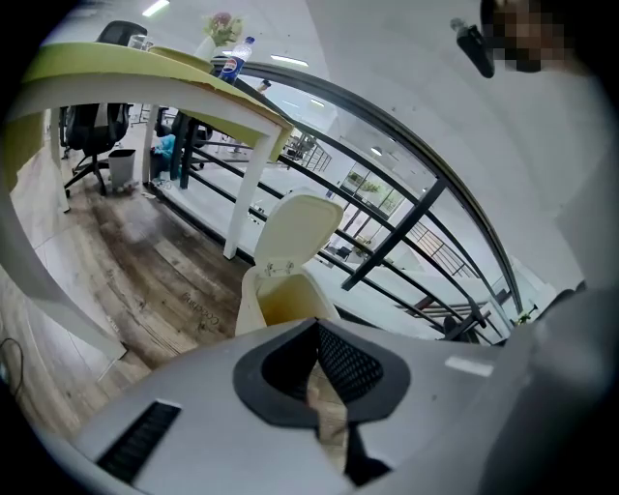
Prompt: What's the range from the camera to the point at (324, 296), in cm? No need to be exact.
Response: 41 cm

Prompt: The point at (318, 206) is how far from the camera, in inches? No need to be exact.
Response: 11 in

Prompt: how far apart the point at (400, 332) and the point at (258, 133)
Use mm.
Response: 1428 mm

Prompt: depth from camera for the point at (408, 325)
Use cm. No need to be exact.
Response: 99 cm

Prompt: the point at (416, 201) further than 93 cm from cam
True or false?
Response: false

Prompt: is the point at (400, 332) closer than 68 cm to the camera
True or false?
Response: false

